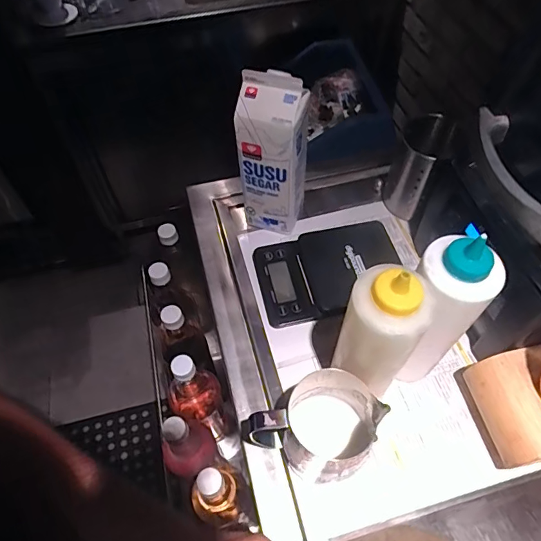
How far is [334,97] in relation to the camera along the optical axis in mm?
1166

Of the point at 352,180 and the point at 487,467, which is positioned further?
the point at 352,180

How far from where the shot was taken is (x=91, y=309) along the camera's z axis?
1615 mm

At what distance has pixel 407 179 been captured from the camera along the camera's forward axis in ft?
2.07

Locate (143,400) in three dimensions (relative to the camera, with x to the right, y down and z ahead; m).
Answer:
(-0.407, 0.420, 1.409)

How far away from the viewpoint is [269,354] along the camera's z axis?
0.56 meters

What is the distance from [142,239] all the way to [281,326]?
1295mm

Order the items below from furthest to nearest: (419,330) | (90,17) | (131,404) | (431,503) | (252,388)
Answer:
1. (131,404)
2. (90,17)
3. (252,388)
4. (431,503)
5. (419,330)

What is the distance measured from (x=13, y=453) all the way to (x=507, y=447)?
44.1 cm

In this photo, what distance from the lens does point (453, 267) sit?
1.218ft

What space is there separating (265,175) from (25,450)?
395 mm

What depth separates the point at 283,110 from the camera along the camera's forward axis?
0.49m

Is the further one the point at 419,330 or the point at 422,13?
the point at 422,13

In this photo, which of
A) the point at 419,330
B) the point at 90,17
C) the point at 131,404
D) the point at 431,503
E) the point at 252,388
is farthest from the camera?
the point at 131,404

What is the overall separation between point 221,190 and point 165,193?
3.397ft

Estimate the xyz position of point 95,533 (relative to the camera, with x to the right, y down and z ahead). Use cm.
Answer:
(-11.7, 17.7, 29.4)

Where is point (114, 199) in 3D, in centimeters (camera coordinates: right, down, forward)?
(-59.0, -27.0, 166.1)

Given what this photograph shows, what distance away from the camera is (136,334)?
153.5cm

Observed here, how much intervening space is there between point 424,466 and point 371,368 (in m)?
0.15

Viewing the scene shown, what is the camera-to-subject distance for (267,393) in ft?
1.73

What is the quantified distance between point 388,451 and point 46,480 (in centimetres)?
34.6

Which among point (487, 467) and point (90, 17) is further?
point (90, 17)

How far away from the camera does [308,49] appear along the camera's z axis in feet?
3.99
